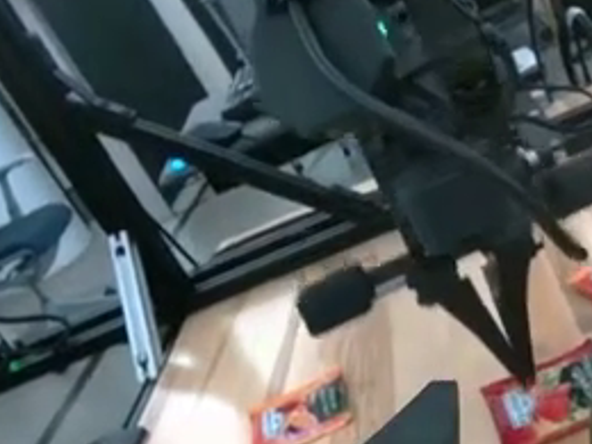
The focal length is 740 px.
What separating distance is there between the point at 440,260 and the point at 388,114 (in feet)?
0.303

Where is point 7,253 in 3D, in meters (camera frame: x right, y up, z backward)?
(-1.179, -0.146, -3.421)

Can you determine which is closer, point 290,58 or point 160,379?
point 290,58

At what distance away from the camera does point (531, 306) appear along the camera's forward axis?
1.618 ft

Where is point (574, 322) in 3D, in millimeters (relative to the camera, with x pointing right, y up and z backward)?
(180, -64, -452)

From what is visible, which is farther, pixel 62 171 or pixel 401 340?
pixel 62 171

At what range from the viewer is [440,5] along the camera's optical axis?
36.9cm

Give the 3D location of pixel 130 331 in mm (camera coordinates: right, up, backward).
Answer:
(-149, -104, -731)

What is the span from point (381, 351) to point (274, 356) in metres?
0.112

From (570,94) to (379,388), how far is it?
1.488ft

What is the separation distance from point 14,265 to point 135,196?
9.316 ft

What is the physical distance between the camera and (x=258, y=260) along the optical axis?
0.782 meters

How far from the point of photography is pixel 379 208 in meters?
0.730

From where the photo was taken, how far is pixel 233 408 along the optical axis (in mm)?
576

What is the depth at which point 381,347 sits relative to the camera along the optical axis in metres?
0.545

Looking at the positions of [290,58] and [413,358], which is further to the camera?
[413,358]

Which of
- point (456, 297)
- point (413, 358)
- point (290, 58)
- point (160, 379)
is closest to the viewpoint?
point (290, 58)

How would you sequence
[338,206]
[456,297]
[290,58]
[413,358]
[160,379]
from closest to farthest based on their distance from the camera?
[290,58] → [456,297] → [413,358] → [160,379] → [338,206]

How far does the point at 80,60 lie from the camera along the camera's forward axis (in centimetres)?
444.4

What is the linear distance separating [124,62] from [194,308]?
13.363 feet

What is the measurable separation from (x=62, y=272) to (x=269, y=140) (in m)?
2.677

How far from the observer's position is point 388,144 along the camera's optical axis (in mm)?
353

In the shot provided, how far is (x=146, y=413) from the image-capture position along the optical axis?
25.19 inches
